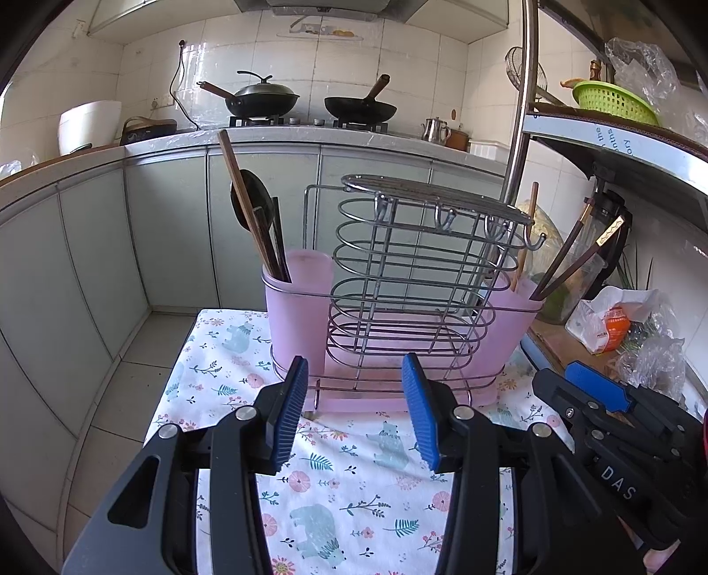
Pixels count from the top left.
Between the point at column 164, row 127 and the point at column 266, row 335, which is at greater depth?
The point at column 164, row 127.

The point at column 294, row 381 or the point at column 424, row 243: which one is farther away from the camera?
The point at column 424, row 243.

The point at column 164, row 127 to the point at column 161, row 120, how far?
Approx. 4.2 centimeters.

